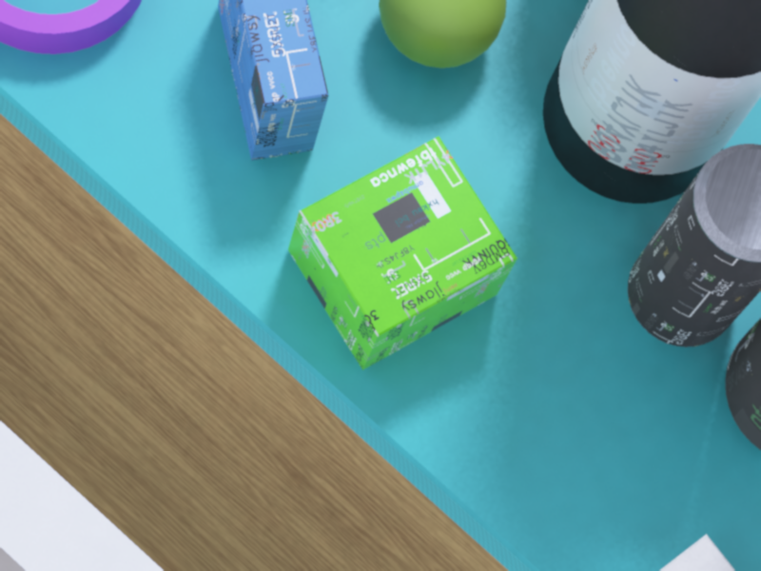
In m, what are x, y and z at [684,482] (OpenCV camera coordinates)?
(0.140, 0.090, 1.154)

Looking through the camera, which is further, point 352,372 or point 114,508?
point 114,508

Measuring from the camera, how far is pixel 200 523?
203.0 centimetres

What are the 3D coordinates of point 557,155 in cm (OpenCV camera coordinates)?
(8.4, -6.2, 119.2)

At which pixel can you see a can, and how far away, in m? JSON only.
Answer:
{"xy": [703, 254], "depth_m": 1.067}

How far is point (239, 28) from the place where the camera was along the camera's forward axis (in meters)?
1.141

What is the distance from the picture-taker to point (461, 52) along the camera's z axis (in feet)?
3.828

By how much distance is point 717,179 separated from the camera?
3.464 feet

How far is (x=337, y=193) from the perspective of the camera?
111.6 cm

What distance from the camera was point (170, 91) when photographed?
46.47 inches

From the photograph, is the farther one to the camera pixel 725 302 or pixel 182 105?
pixel 182 105

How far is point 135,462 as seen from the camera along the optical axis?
2039 millimetres

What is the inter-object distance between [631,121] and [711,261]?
0.081 metres

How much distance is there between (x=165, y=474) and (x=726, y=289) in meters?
1.016

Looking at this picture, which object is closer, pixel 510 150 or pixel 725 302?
pixel 725 302

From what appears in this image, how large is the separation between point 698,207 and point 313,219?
0.173m

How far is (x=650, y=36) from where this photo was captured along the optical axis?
103.8cm
